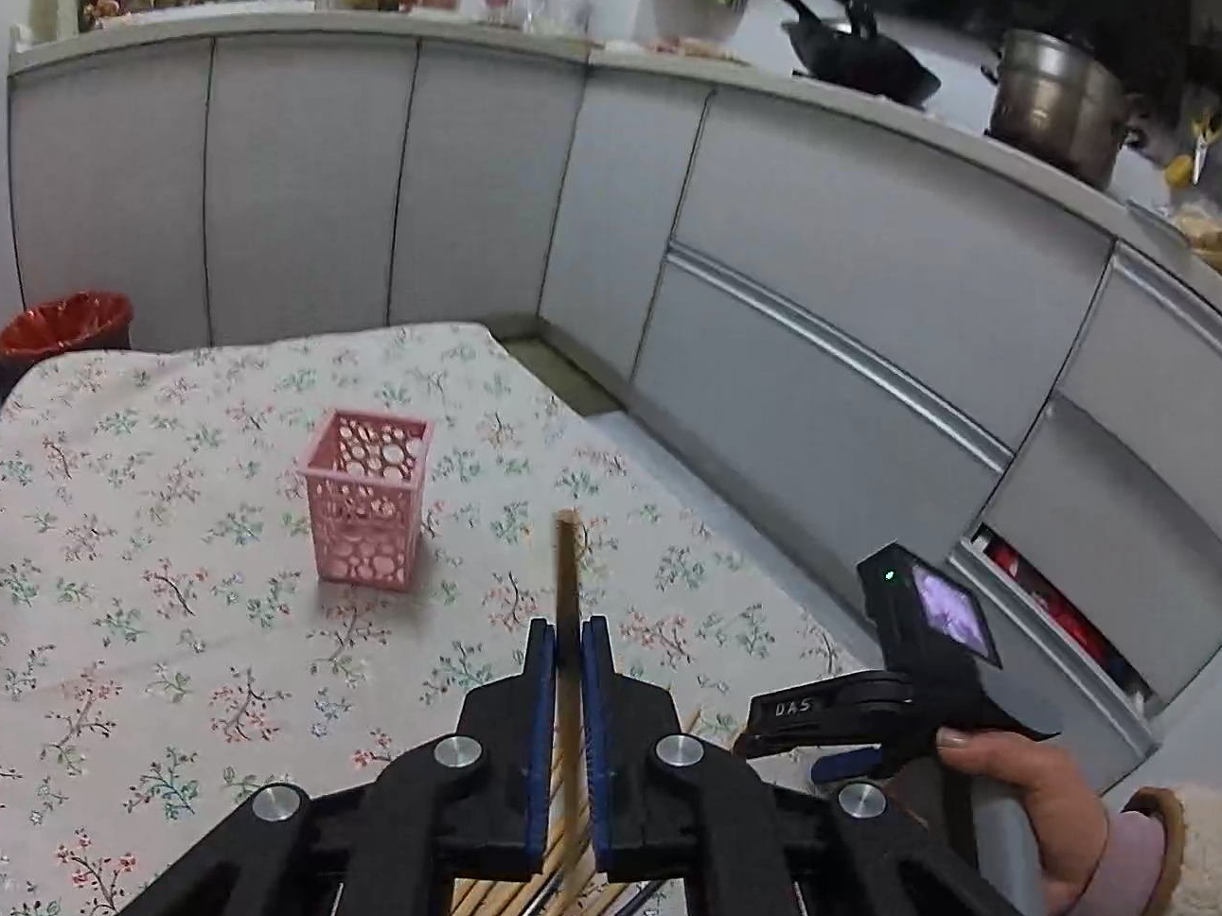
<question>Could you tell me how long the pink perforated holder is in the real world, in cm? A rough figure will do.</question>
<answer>12 centimeters.</answer>
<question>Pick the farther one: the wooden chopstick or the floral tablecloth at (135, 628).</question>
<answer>The floral tablecloth.</answer>
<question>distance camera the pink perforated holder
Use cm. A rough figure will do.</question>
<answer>35 centimeters.</answer>
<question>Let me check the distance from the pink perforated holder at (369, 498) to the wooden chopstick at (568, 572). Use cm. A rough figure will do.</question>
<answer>25 centimeters.</answer>
